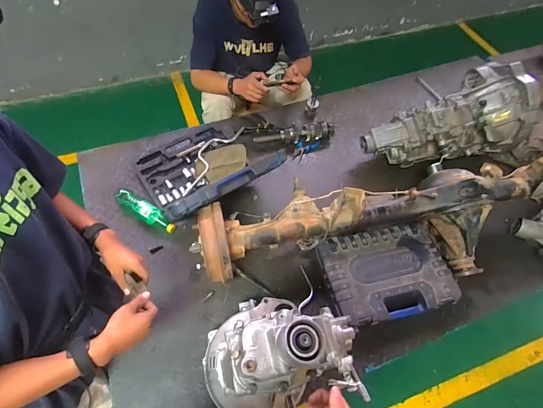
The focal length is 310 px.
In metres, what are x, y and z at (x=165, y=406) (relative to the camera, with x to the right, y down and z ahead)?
(-0.274, 0.523, 0.753)

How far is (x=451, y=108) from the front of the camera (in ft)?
3.895

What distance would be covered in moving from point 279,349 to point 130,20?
8.550 feet

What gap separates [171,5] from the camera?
2.303m

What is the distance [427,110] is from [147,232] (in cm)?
107.8

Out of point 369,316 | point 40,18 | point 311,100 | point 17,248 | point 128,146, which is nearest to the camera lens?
point 17,248

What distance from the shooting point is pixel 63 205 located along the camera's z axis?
683 mm

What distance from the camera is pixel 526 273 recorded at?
111.0 cm

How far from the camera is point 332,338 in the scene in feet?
1.630

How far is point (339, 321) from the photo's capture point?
0.517 metres

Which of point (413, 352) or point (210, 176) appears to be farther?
point (413, 352)

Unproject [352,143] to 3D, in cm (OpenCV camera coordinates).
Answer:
(34.9, -26.0, 136.4)

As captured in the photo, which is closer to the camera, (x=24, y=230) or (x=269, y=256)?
(x=24, y=230)

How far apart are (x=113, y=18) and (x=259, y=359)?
2602 mm

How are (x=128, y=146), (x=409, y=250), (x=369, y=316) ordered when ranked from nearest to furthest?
1. (x=369, y=316)
2. (x=409, y=250)
3. (x=128, y=146)

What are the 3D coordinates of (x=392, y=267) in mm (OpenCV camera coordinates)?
(366, 195, 941)

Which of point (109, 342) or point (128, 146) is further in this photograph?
point (128, 146)

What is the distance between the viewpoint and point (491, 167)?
0.990 m

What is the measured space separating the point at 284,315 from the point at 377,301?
45.6 centimetres

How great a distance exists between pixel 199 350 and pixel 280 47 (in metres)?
1.374

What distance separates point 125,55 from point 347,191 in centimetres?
236.2

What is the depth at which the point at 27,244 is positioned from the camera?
0.499 metres

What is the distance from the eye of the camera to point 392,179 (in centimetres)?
124.0
